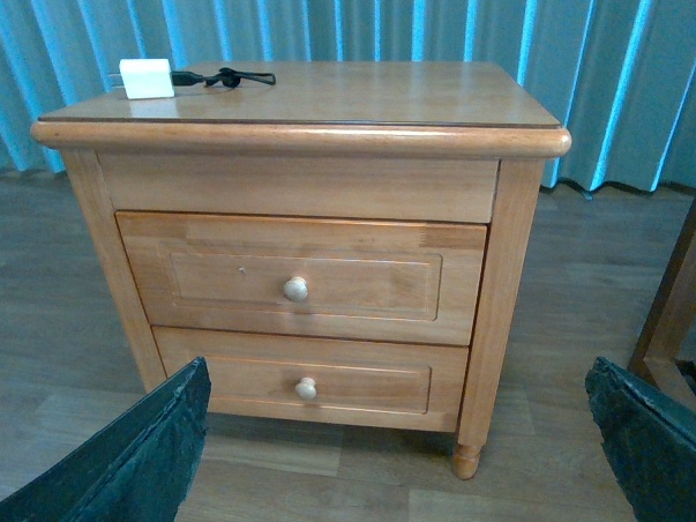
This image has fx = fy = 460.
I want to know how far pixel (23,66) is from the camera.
Roughly 59.8 inches.

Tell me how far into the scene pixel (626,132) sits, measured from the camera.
Roughly 54.3 inches.

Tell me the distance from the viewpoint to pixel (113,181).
Roughly 17.8 inches.

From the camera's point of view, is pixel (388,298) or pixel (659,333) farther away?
Pixel (659,333).

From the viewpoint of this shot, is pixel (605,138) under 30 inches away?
No.

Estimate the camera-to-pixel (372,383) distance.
Roughly 21.6 inches.

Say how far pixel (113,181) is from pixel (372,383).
Roughly 14.1 inches.

